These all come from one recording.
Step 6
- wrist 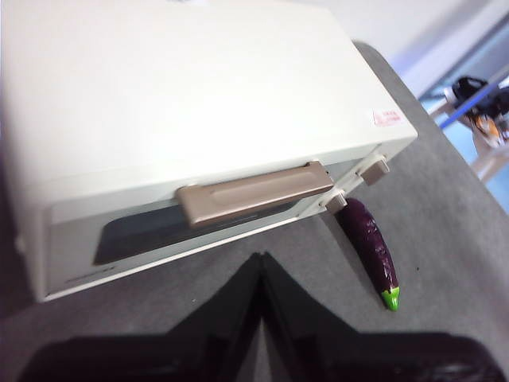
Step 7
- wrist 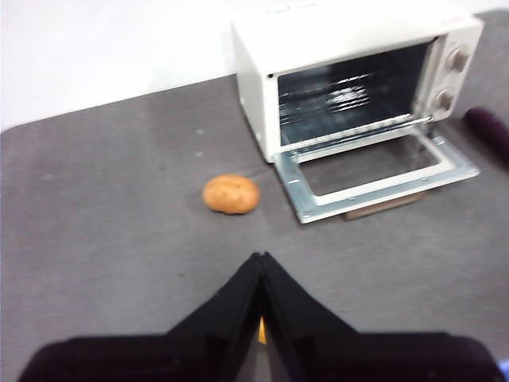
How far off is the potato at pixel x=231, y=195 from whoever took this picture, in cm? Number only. 56.8
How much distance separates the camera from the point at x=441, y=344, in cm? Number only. 5.4
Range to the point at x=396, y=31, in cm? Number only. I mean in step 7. 54.5
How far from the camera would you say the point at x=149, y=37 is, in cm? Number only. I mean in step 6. 28.9
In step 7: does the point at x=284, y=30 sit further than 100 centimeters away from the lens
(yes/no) no
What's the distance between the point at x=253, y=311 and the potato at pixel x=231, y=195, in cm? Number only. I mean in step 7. 46.8
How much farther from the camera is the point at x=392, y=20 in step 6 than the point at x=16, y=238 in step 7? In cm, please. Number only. 35.9
